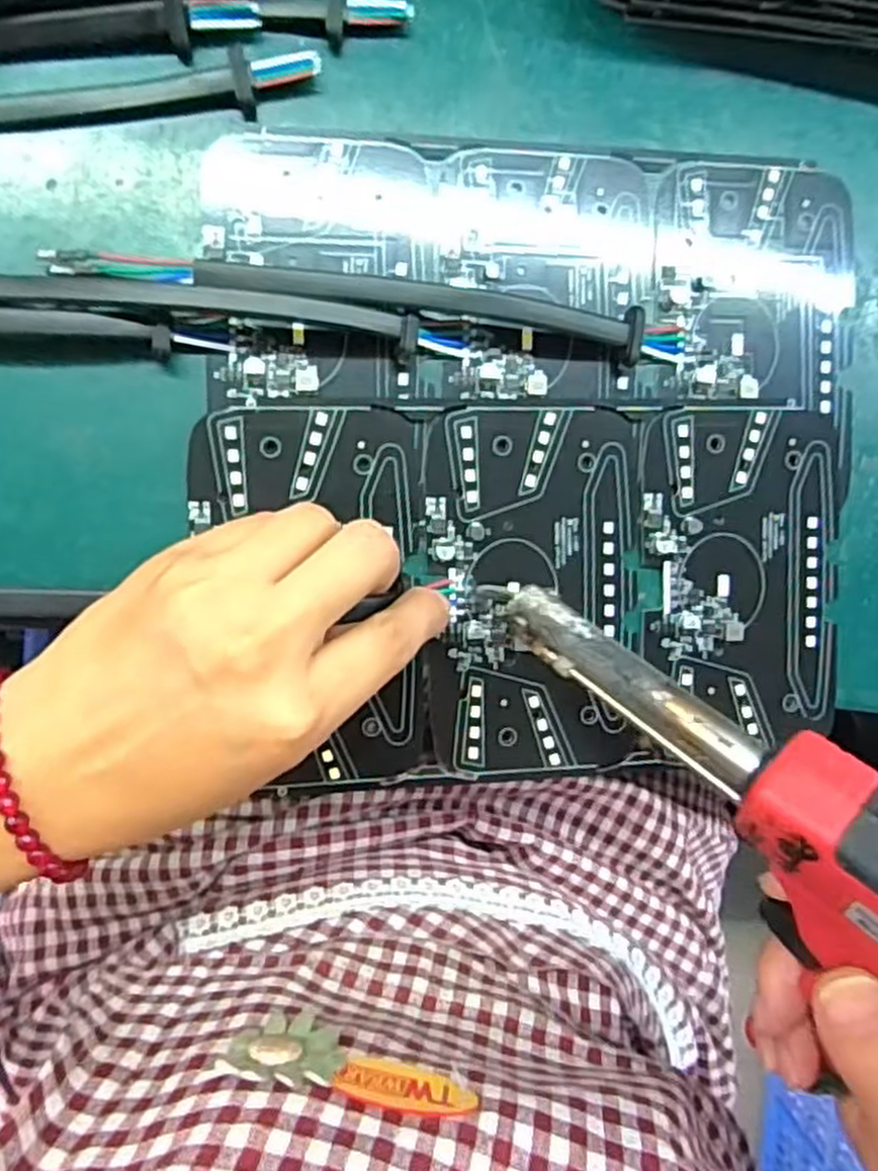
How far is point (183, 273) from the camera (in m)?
0.264
